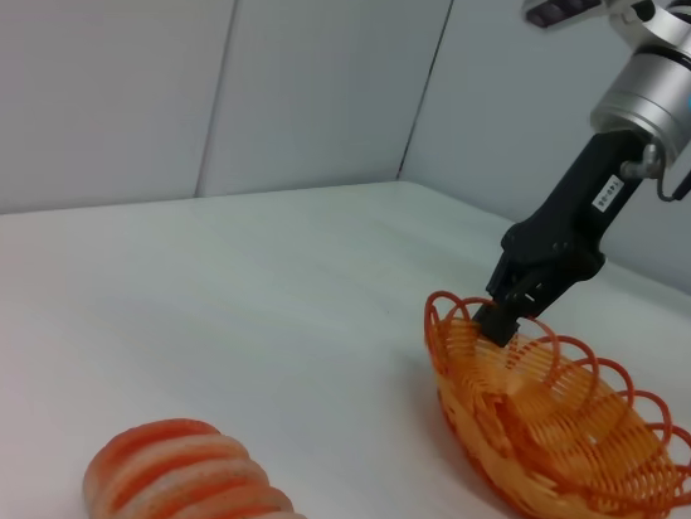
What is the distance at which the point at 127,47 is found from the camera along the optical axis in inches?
21.25

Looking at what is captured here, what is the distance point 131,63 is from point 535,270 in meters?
0.319

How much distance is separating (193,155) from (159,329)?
0.252 meters

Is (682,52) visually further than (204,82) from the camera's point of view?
No

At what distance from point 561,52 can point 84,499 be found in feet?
2.458

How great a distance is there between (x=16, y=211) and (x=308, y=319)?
0.698ft

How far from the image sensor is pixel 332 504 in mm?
319

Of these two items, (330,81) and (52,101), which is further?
(330,81)

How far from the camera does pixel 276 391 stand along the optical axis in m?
0.394

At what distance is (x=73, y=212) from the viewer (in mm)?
553

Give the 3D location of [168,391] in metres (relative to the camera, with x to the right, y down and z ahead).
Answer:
(-0.085, 0.063, 0.366)

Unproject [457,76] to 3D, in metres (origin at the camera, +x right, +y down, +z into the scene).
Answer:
(0.134, -0.219, 0.926)

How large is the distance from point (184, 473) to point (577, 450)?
23.2 centimetres

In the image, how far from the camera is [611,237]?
865mm

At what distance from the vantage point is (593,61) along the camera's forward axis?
0.844 meters

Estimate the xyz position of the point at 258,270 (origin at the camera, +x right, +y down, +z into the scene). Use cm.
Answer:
(-6.2, 0.8, 54.5)

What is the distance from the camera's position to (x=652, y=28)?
16.67 inches

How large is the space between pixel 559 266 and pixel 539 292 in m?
0.019

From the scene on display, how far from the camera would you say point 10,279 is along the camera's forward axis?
16.93 inches

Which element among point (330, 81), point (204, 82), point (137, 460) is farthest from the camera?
point (330, 81)

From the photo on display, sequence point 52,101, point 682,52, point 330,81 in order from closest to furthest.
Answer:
1. point 682,52
2. point 52,101
3. point 330,81

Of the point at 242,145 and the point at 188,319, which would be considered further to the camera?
the point at 242,145

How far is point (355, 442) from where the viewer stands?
369mm
